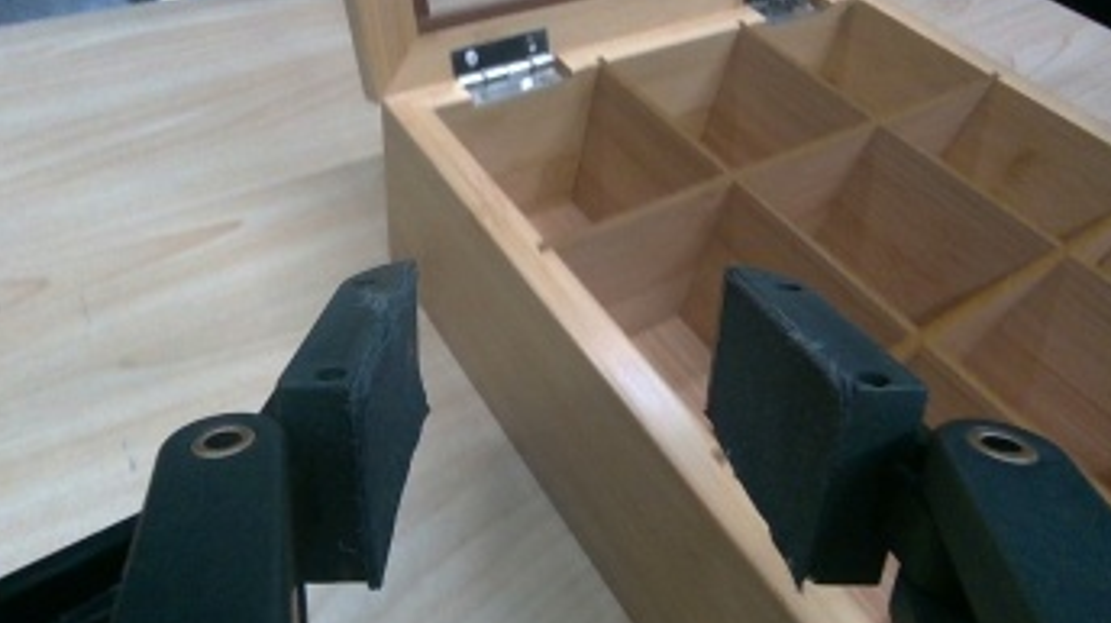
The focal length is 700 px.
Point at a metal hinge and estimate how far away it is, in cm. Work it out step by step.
Position in the image: (511, 66)
Edge pixels: (500, 39), (514, 95)
Size in the image = sqrt((514 - 500)^2 + (95 - 39)^2) = 58 px
Real size ≈ 2.1 cm
Distance = focal length * real size / size in the image = 700 * 2.1 / 58 = 25.3 cm
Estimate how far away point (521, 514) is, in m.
0.213
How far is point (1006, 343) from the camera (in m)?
0.223
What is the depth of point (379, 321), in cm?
8.7
